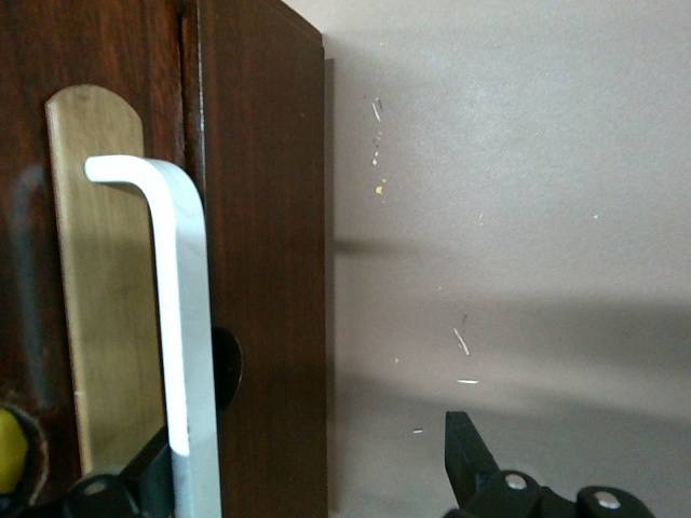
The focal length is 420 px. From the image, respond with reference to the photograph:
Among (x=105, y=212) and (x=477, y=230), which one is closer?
(x=105, y=212)

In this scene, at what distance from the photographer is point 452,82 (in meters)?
0.222

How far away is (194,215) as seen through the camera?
12.1 centimetres

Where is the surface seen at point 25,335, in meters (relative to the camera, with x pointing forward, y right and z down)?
(0.112, -0.088, 0.019)

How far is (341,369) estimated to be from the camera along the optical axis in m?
0.273

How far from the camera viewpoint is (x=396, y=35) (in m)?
0.231

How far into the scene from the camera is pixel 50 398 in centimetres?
11.8

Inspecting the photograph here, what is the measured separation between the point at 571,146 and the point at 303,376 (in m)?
0.187

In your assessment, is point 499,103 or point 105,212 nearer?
point 105,212

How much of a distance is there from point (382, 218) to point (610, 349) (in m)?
0.137

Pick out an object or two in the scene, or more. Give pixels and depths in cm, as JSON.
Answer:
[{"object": "white bar", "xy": [185, 356], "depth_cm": 11.8}, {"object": "brass-coloured plate", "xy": [103, 281], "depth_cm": 12.9}]

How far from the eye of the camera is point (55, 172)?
0.385ft

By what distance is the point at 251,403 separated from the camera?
0.638 feet

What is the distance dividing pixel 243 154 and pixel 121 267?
0.239 ft

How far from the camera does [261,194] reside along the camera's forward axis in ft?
0.642

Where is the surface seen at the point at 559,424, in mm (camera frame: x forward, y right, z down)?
(222, 113, 86)

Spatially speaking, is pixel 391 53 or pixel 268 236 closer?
pixel 268 236

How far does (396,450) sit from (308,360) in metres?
0.083
